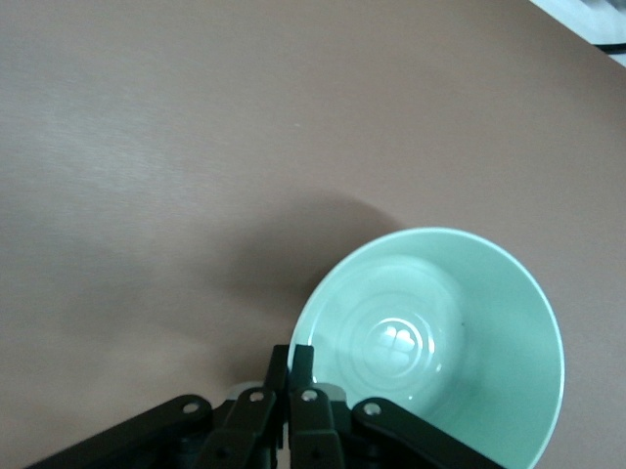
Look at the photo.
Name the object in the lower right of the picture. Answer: It is a light green bowl.
I'd like the distance from the camera to the bowl near 435,342. Answer in centimetres. Round it. Just the number. Answer: 20
Check whether point 609,110 lies at a greater depth than point 256,264. Answer: yes
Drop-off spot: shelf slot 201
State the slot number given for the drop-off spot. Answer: Slot 201
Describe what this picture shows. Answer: A black robotic gripper is at the rim of an empty, light green bowl on a plain brownish surface.
Depth estimate for point 86,448, please. Answer in centimetres. Round it. Just the number. Answer: 9
